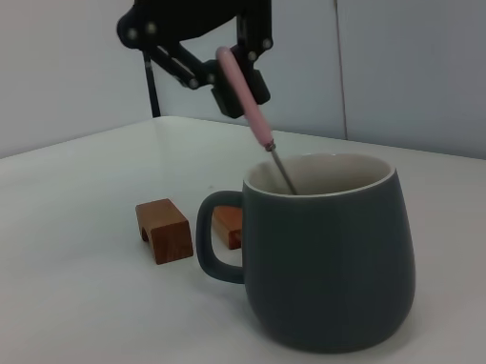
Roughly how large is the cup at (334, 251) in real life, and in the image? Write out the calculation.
Physical size ≈ 12.3 cm
Opposite edges: (203, 268), (410, 242)
Size in pixels = sqrt((410 - 203)^2 + (268 - 242)^2) = 209 px
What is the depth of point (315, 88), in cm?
72.8
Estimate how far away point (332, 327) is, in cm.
29.1
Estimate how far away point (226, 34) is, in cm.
83.4
